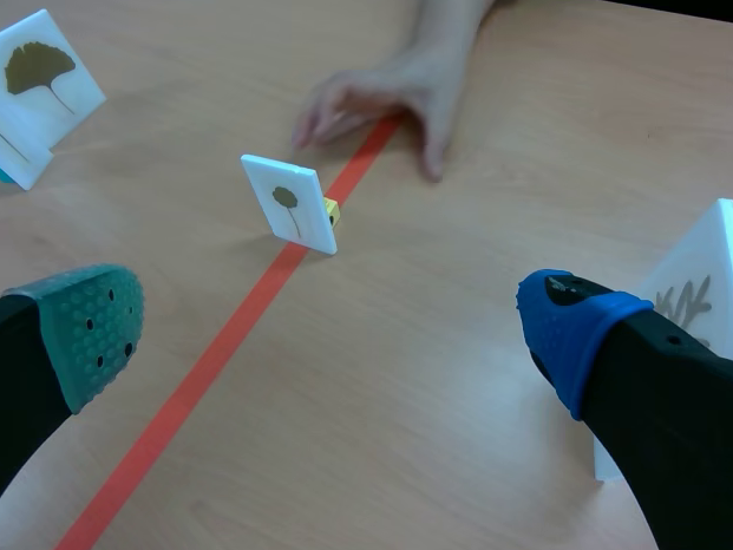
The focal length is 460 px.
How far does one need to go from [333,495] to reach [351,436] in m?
0.037

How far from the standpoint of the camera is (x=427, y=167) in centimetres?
40.0

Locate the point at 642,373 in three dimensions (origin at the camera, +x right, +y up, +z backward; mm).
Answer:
(45, -16, -74)

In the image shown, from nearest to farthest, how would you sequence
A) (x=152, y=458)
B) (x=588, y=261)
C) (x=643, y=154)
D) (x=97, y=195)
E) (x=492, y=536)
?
(x=492, y=536), (x=152, y=458), (x=588, y=261), (x=643, y=154), (x=97, y=195)

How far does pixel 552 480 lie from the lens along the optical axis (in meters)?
0.277

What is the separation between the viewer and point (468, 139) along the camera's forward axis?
0.425 m

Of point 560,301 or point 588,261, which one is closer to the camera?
point 560,301

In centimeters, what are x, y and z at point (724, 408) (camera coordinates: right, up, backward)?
(4.8, -1.8, -6.0)

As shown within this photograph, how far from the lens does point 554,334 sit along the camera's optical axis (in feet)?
0.319

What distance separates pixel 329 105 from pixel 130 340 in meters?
0.314

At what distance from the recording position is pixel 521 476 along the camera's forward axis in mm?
280

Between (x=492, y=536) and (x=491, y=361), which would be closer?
(x=492, y=536)

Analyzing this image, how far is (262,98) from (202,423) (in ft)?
1.087

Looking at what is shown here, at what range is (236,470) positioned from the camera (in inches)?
11.69

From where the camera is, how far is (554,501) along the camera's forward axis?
0.272m

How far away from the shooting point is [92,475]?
0.303 metres

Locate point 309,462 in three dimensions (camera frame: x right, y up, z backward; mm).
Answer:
(-36, -120, -296)

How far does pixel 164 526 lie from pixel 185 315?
0.146 meters

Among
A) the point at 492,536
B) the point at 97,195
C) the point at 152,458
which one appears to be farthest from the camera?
the point at 97,195

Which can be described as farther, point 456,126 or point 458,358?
point 456,126

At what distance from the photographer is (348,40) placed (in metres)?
0.520

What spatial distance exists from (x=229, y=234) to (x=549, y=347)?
33.8 cm

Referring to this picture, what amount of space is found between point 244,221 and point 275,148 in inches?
3.47
